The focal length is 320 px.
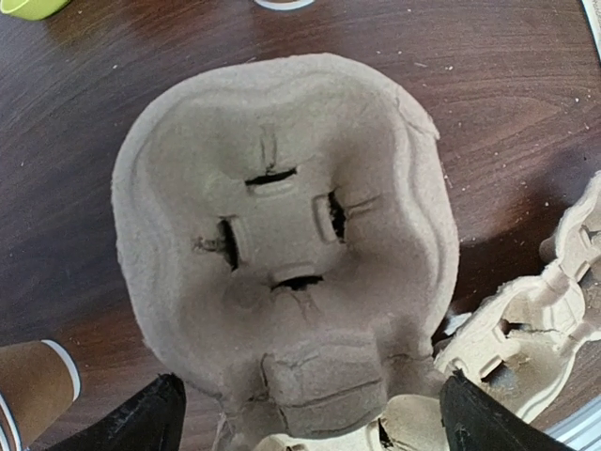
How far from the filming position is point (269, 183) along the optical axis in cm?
12.0

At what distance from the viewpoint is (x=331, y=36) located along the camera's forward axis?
0.197 metres

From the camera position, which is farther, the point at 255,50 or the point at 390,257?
the point at 255,50

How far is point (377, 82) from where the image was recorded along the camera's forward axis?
0.093 m

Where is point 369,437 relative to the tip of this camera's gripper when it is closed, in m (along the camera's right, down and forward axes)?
(0.025, 0.034, 0.021)

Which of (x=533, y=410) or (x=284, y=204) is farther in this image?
(x=533, y=410)

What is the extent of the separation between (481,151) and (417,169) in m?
0.137

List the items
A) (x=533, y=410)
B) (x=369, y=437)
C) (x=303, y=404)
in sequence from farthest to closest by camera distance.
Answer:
(x=533, y=410) > (x=369, y=437) > (x=303, y=404)

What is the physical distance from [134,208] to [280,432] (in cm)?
8.4

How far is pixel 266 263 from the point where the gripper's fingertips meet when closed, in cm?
5.4

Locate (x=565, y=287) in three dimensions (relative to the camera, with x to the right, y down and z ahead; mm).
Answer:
(159, 32, 150)

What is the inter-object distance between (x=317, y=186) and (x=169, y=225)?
59mm

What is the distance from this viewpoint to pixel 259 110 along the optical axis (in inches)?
3.56

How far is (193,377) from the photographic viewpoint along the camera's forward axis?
8.6cm

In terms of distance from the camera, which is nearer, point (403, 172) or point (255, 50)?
point (403, 172)

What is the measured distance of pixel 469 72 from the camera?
0.194 m

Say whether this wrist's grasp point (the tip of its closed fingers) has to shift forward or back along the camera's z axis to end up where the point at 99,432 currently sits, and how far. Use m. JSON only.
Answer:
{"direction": "back", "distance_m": 0.040}

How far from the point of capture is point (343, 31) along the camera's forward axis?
0.197 meters

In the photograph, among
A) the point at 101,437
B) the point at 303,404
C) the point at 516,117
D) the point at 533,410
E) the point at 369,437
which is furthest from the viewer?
the point at 516,117

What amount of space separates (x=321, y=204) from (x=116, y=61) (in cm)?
22.6

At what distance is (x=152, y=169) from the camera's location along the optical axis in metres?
0.087

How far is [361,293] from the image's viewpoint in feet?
0.352

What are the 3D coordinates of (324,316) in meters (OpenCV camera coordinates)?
(0.005, 0.026, 0.099)

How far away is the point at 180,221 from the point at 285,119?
0.153 ft

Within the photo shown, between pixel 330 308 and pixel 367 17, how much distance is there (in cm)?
21.3

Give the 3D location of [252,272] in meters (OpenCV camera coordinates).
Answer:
(-0.023, 0.015, 0.124)

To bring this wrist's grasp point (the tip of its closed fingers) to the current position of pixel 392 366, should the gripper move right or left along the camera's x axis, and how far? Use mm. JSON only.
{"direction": "right", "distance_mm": 27}
